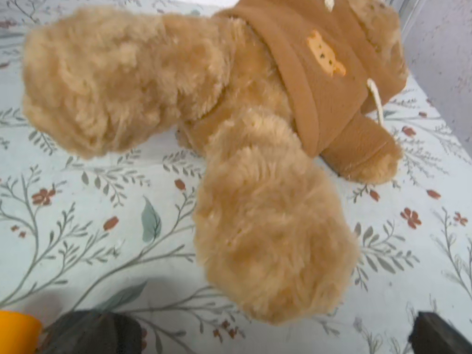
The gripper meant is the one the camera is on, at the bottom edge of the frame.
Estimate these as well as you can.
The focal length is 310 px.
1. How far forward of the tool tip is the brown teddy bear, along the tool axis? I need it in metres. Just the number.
0.141
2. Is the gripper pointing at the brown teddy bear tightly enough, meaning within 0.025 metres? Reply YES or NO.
NO
